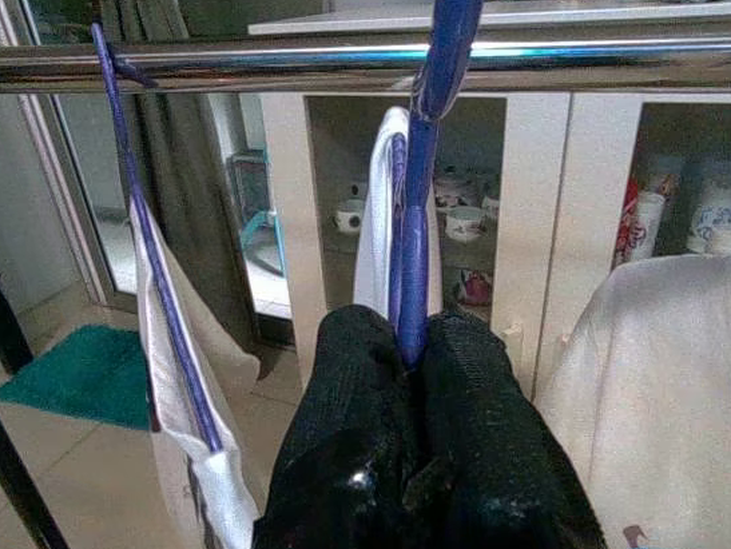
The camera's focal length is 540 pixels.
Operator: If I'm looking through this camera, how far away is the spot at pixel (x=588, y=250) (millimetres)? Reply in plain English.
Robot: 550 mm from the camera.
Operator: What's the range from the camera to the spot at pixel (x=215, y=221) (millimetres)? Reply in plain English.
Robot: Estimated at 1055 mm.
Operator: Please give distance of the spot at pixel (x=588, y=386) from the spot at pixel (x=215, y=221). Answer in millimetres. Reply in plain English.
Robot: About 867 mm apart.
Operator: Camera-wise, the spot at pixel (x=460, y=207) or the spot at pixel (x=461, y=341), which is closer? Reply in plain English.
Robot: That's the spot at pixel (x=461, y=341).
Operator: What distance is the spot at pixel (x=424, y=102) from the camera at (millimetres)? Reply in plain English.
Robot: Around 75 mm.
Operator: Between the spot at pixel (x=623, y=155) and the spot at pixel (x=588, y=386), what's closest to the camera? Reply in plain English.
Robot: The closer one is the spot at pixel (x=588, y=386).
Operator: How far is the spot at pixel (x=588, y=250) located from the spot at pixel (x=460, y=207) (millimetres)? Reply in plain English.
Robot: About 196 mm, straight-line.
